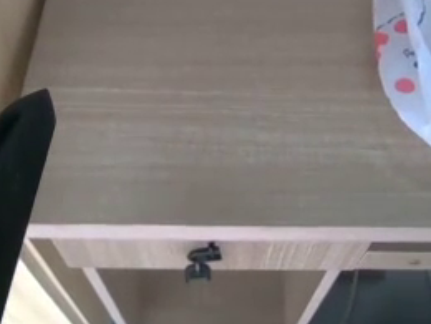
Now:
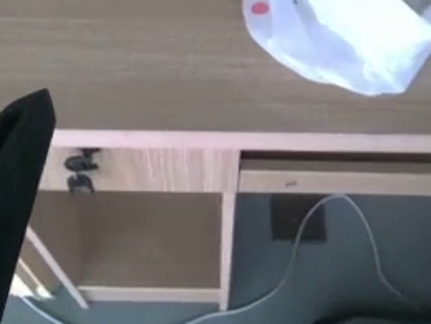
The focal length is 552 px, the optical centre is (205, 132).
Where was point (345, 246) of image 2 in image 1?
[405, 286]
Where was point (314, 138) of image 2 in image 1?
out of view
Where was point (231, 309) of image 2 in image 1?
out of view
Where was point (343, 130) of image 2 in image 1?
out of view
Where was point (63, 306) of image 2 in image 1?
out of view
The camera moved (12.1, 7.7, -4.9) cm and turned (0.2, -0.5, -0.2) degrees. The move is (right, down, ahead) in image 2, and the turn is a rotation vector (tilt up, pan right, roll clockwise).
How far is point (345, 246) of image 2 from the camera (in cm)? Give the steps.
Match in image 1: (405, 286)
Lens distortion: small
With the camera's turn undone = (405, 286) rotated by (-0.2, 0.5, 0.2) degrees = (410, 289)
Parallax in x = 410 - 345 = 65 px
Pixels from centre = 410 - 205 = 205 px
Depth = (focal length * move right - pixels from centre * move ahead) / parallax = (552 * 12.1 - 205 * (-4.9)) / 65 = (6679.2 - (-1004.5)) / 65 = 7683.7 / 65 = 118.2 cm
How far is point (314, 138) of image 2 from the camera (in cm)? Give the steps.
Match in image 1: out of view, so can't triangulate
Estimated depth ≈ 48.3 cm
